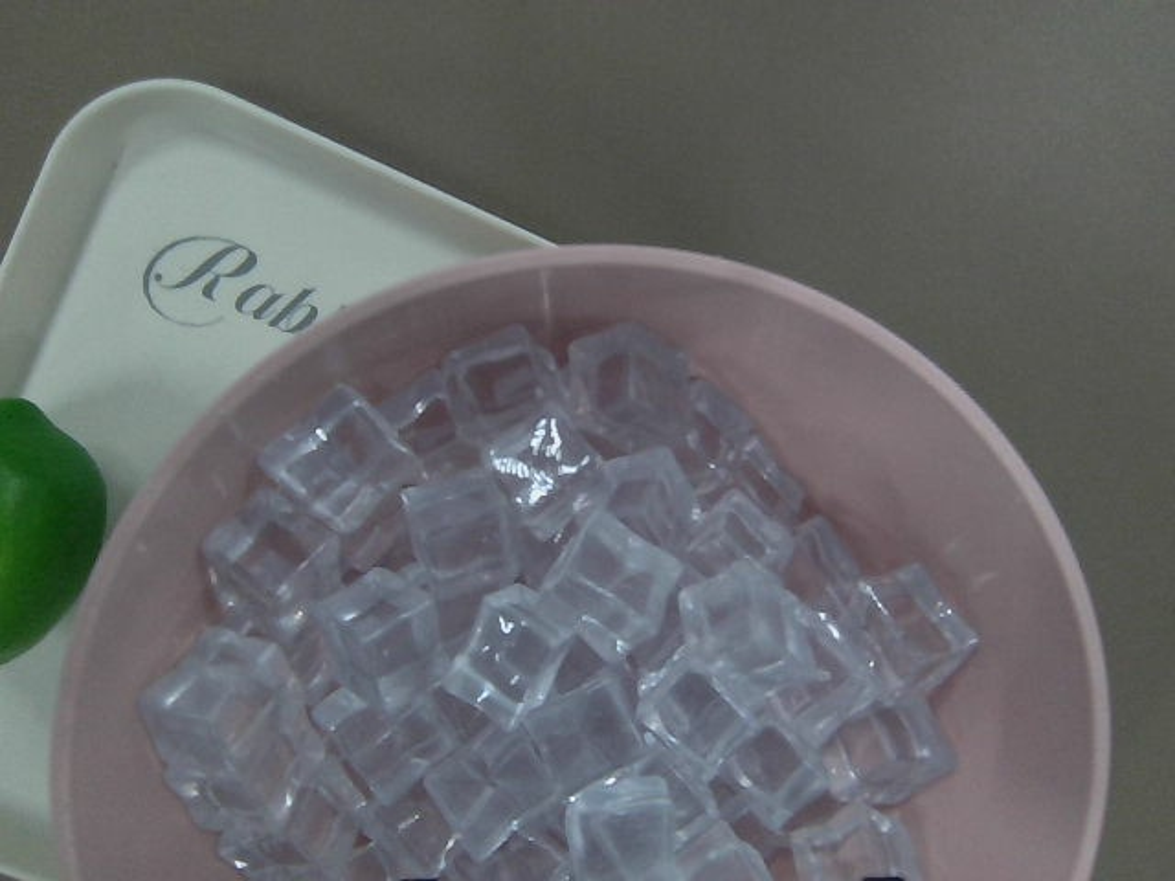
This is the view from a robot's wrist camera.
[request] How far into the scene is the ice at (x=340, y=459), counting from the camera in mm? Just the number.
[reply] 183
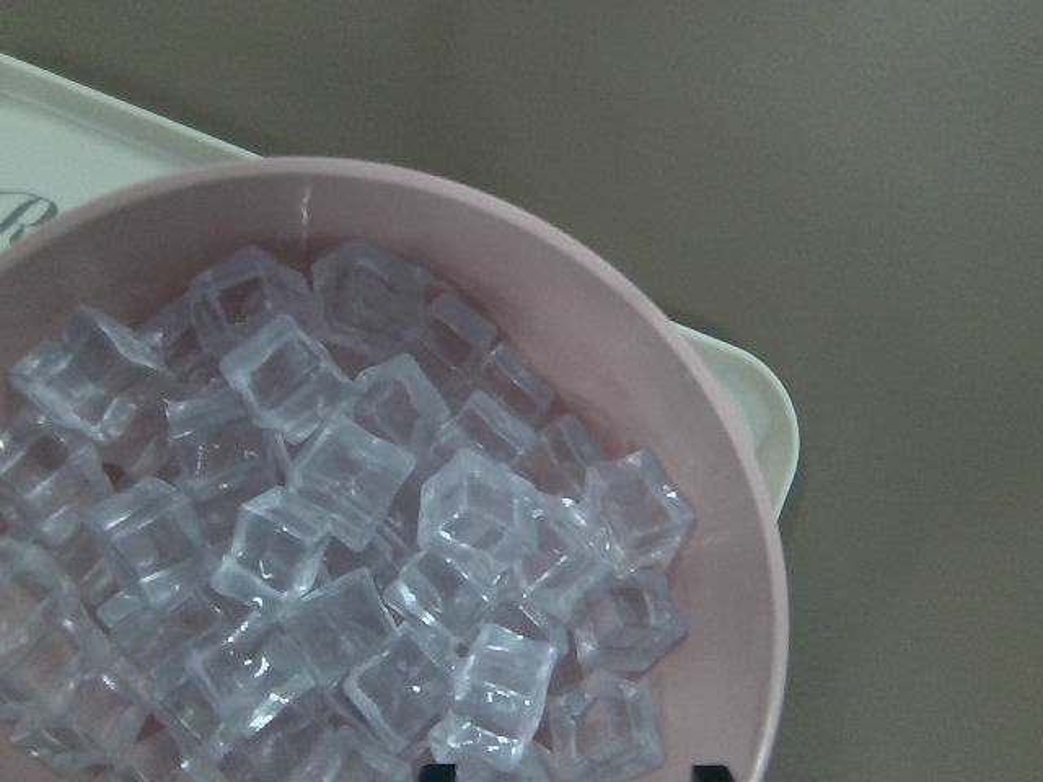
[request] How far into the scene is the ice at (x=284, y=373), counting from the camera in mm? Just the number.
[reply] 188
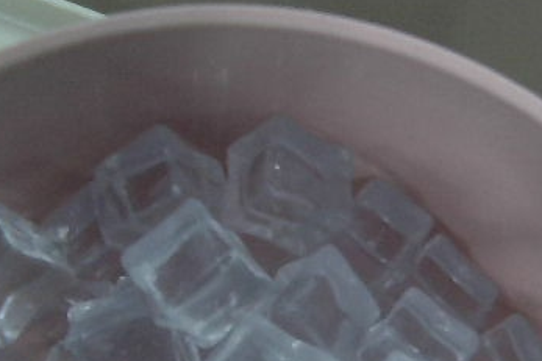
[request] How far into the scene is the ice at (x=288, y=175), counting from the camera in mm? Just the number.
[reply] 164
